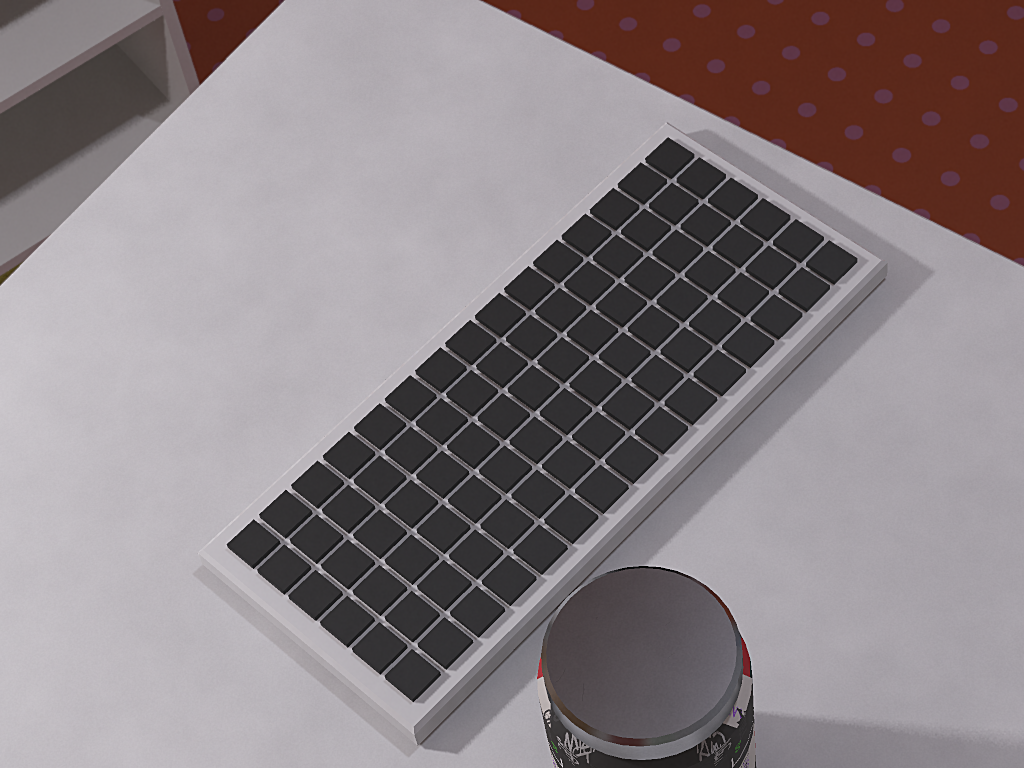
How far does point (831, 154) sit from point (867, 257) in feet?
3.615

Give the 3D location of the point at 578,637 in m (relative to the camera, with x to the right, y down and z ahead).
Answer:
(0.024, 0.090, 0.841)

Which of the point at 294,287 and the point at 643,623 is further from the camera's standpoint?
the point at 294,287

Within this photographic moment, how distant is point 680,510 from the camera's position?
39.54 inches

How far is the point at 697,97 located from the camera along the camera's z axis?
86.10 inches

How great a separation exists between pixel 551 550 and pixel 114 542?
193 millimetres

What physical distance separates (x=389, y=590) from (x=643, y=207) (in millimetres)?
223

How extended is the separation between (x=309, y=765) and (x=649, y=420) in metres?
0.204

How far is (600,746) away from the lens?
2.711 ft

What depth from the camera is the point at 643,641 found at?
83.8 centimetres

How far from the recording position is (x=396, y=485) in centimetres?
100.6

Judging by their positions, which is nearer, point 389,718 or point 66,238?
point 389,718

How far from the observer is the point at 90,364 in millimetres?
1079

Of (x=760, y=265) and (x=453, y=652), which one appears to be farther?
(x=760, y=265)

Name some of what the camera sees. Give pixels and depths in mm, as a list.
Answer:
- keyboard (540, 427): 1014 mm

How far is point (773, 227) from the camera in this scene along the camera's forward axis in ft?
3.480

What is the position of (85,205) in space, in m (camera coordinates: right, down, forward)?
(-0.203, -0.085, 1.131)

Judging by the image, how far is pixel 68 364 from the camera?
3.544 feet
